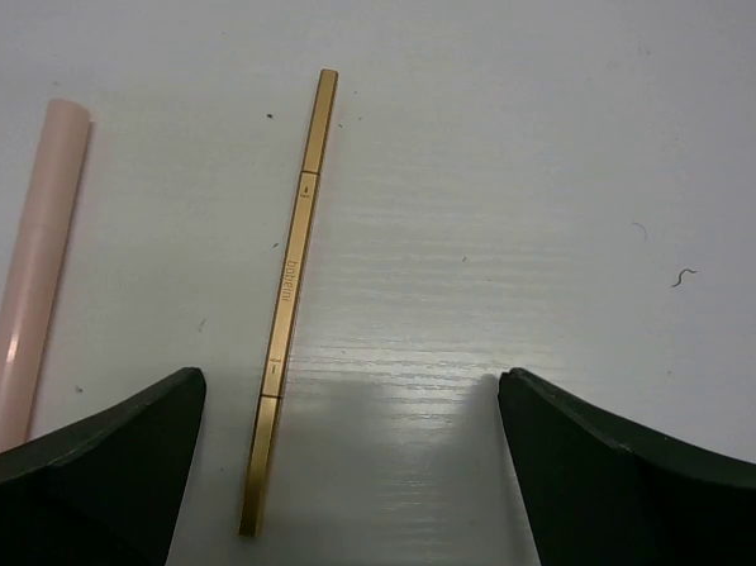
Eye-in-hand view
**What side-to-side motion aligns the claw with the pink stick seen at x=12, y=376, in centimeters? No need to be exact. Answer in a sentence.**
The side-to-side move that centers the gripper on the pink stick seen at x=12, y=376 is 10 cm left.

